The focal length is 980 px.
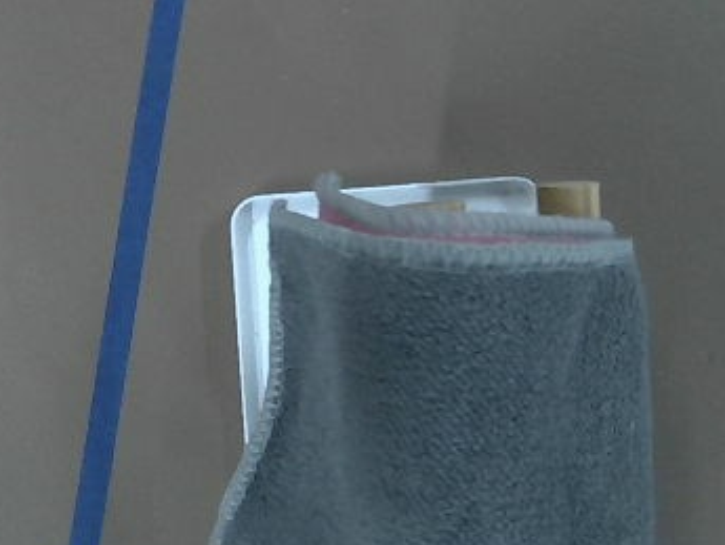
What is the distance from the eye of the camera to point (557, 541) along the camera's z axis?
225mm

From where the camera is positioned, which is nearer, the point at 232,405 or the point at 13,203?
the point at 13,203

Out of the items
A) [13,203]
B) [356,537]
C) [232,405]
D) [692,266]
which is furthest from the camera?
[692,266]

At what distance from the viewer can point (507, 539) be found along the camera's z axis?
21.8 cm

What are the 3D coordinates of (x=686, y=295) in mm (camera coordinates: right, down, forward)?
(113, 8, 357)

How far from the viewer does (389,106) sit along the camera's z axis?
1.085 ft

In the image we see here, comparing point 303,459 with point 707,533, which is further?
point 707,533

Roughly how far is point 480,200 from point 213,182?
3.59 inches

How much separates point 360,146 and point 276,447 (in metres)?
0.120

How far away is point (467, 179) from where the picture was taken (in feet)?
1.096

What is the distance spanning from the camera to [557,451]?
8.74 inches

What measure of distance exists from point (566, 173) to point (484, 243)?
0.492 ft

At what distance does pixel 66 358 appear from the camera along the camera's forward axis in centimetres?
32.0

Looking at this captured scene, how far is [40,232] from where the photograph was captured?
314 mm

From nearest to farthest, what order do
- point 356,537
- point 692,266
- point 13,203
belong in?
1. point 356,537
2. point 13,203
3. point 692,266

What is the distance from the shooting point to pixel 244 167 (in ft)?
1.063

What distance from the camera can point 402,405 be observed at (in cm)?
21.0

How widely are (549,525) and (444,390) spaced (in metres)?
0.041

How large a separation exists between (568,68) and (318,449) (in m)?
0.172

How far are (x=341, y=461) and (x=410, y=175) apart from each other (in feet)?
0.437

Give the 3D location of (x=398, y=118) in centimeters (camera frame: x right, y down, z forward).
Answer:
(1.2, -5.2, 33.2)

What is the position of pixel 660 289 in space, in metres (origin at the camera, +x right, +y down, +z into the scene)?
(0.104, 0.005, 0.355)

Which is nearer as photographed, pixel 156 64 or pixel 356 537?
pixel 356 537
